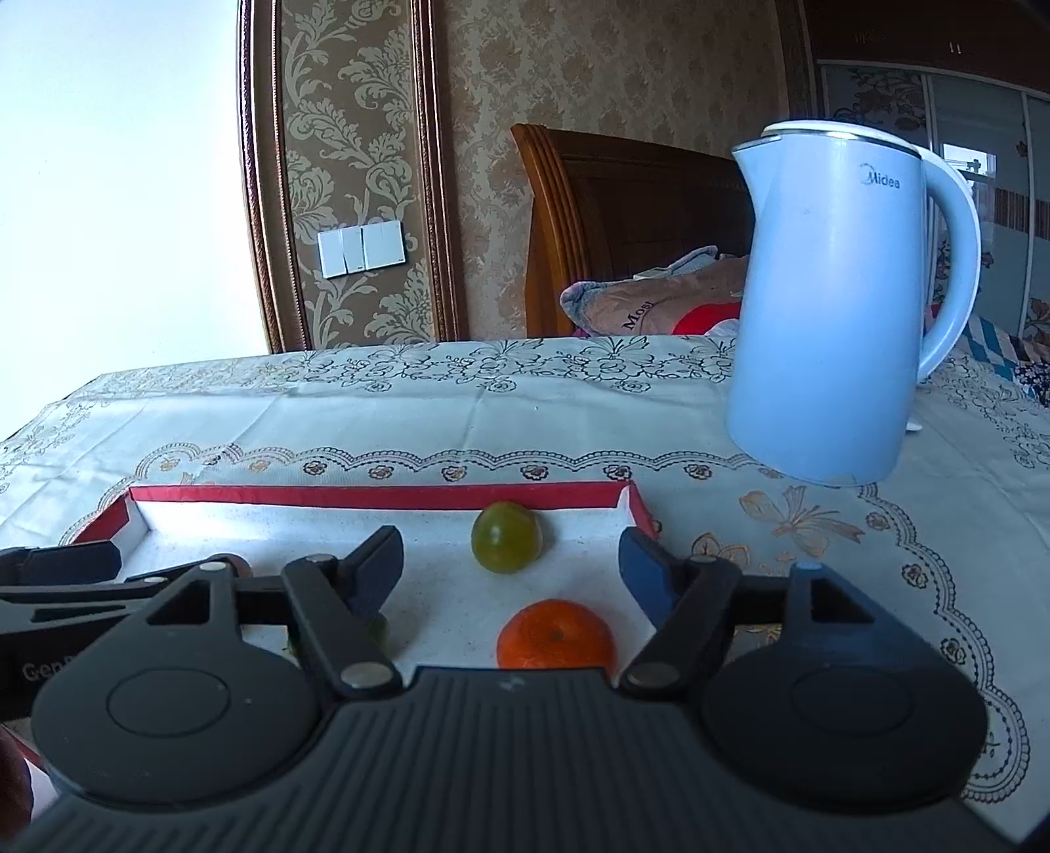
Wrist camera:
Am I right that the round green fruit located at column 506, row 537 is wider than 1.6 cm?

Yes.

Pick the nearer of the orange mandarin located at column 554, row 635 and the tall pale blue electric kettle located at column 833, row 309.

Going with the orange mandarin.

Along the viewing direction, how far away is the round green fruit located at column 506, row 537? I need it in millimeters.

Looks like 221 mm.

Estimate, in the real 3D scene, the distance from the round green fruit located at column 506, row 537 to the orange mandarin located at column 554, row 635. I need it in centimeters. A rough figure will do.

Looks like 7 cm.

